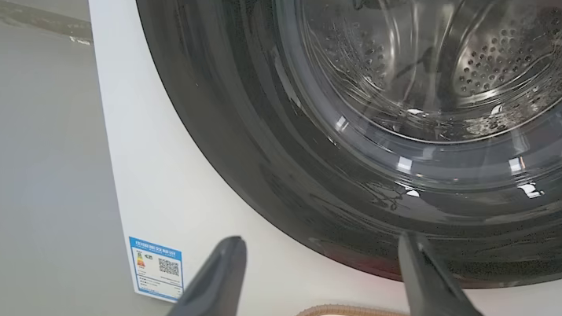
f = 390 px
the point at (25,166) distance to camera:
0.701 m.
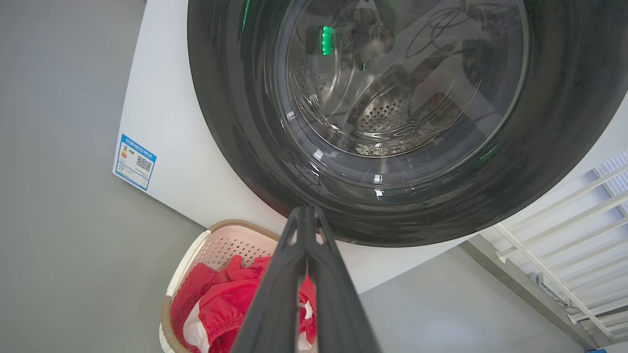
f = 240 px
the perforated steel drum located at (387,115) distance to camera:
0.337 m.
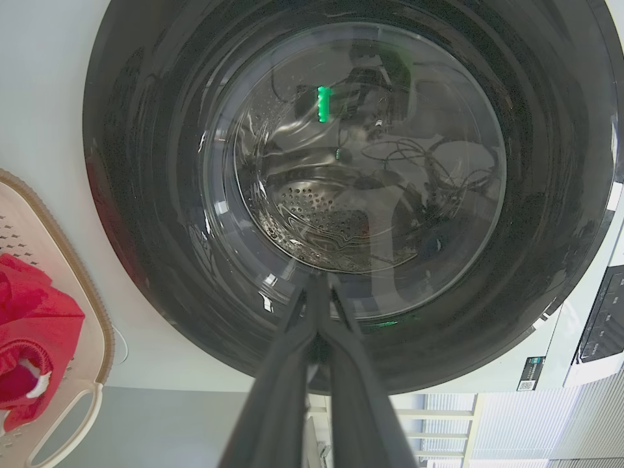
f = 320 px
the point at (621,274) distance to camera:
0.292 m.
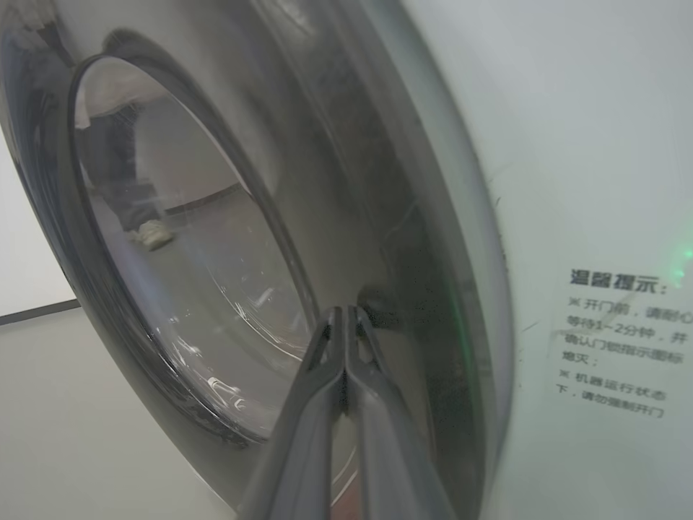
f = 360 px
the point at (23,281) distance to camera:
1.210 m.
